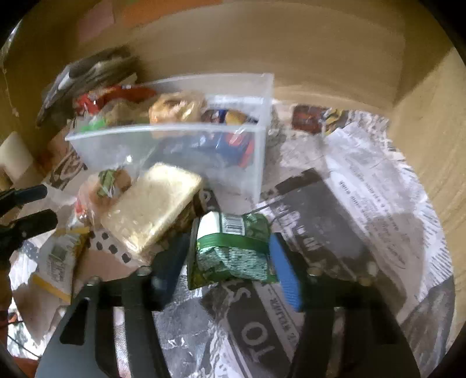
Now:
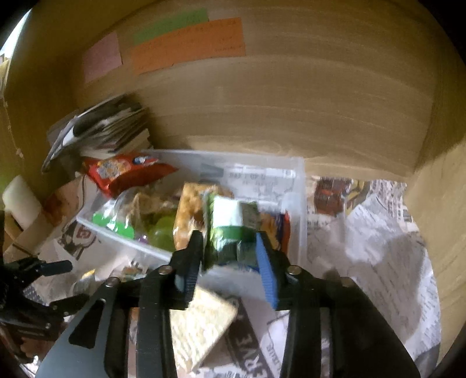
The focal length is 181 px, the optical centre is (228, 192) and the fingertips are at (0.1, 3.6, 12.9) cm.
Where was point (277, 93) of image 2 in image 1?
[251, 31]
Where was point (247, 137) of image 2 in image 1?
[225, 70]
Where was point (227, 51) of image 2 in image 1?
[206, 1]
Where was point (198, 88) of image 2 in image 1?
[181, 33]
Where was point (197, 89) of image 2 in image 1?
[181, 34]
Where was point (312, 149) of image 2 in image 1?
[287, 77]
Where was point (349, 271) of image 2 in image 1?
[331, 174]
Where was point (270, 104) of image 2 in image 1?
[245, 40]
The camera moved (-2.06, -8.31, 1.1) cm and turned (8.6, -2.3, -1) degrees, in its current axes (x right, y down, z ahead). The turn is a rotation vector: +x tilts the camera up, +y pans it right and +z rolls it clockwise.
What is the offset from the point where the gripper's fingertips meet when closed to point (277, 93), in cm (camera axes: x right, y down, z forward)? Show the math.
Same point in image 1: (251, 31)
Lens distortion: significant, but it mostly cancels in the depth
With the camera's turn undone = (251, 31) rotated by (-8.6, 2.3, 1) degrees = (258, 74)
Shift in x = 258 - 277 = -19 px
Pixels from centre = 258 - 228 = 30 px
Depth = (focal length * move right - pixels from centre * move ahead) / shift = (181 * (-2.06) - 30 * 1.1) / (-19) = (-372.86 - 33) / (-19) = -405.86 / (-19) = 21.4 cm
Right of the camera ≈ 6.7 cm
Down from the camera ≈ -13.6 cm
Offset = (right, down, depth) - fingertips = (6.7, -13.6, 21.4) - (0.1, 3.6, 12.9) = (6.6, -17.2, 8.5) cm
Is that point where the fingertips would close? no
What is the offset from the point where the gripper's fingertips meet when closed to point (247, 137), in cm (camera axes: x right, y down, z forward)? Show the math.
Same point in image 1: (225, 70)
Lens distortion: too large to triangulate
Depth ≈ 28.2 cm
Right of the camera ≈ 3.1 cm
Down from the camera ≈ -9.0 cm
Offset = (right, down, depth) - fingertips = (3.1, -9.0, 28.2) - (0.1, 3.6, 12.9) = (3.0, -12.6, 15.3) cm
Is that point where the fingertips would close? no
